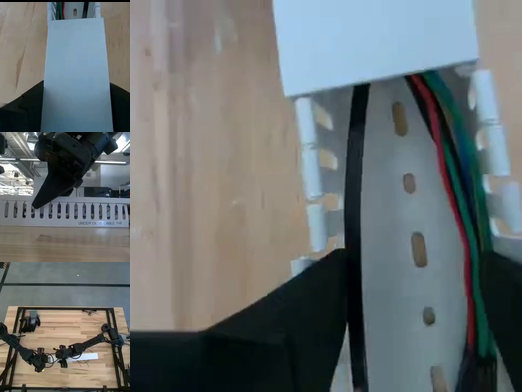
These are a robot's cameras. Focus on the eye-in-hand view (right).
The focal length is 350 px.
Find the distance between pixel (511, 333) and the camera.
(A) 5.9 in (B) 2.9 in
(B) 2.9 in
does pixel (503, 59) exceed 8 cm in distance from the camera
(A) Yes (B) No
(A) Yes
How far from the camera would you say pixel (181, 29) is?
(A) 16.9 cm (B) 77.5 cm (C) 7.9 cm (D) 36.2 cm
(A) 16.9 cm
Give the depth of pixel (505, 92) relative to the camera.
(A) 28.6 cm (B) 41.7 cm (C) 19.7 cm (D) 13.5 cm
(D) 13.5 cm
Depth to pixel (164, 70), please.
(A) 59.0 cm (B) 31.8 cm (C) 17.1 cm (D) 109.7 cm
(C) 17.1 cm
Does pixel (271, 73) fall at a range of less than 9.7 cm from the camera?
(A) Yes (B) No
(B) No
